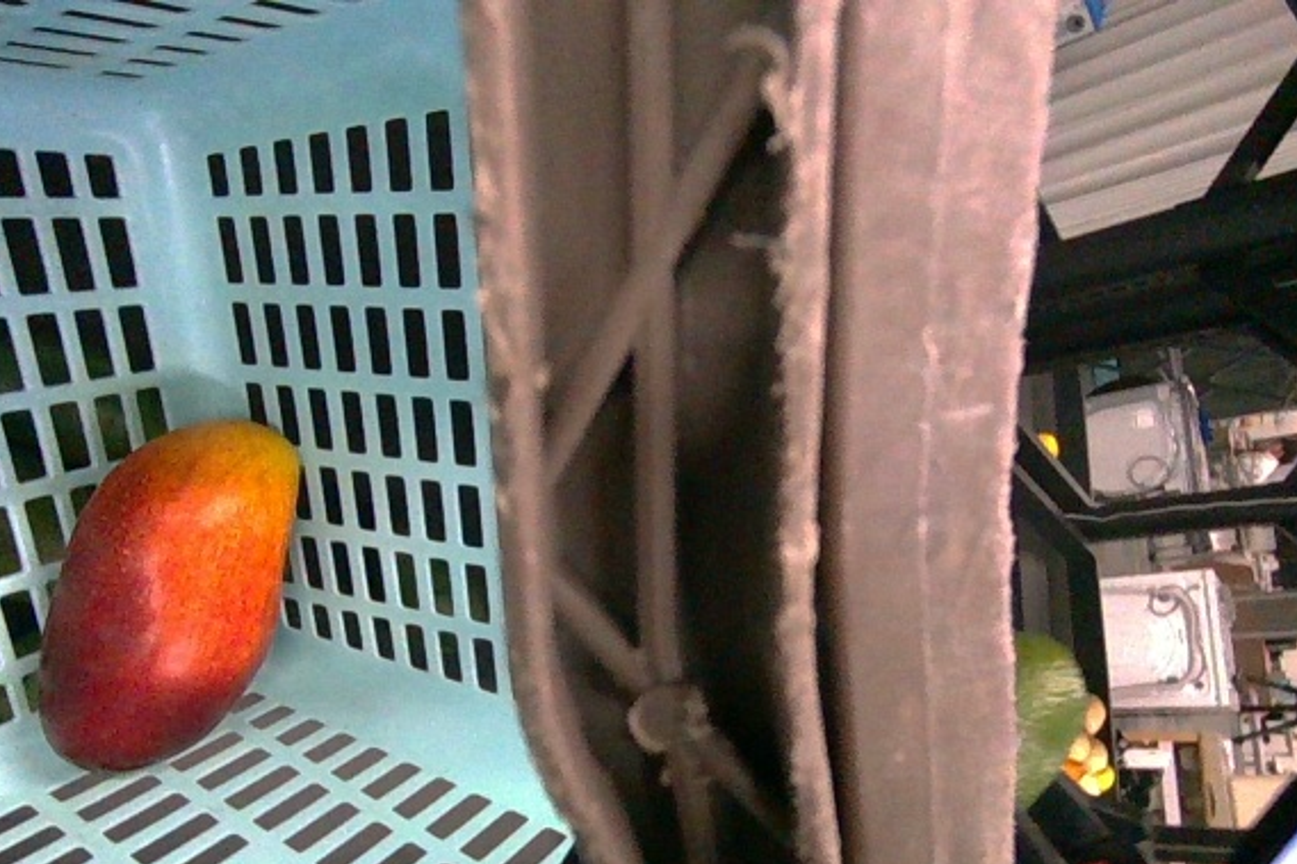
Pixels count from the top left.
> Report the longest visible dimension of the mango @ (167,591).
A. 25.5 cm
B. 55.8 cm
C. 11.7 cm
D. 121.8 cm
C
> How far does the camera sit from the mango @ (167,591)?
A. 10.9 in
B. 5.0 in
A
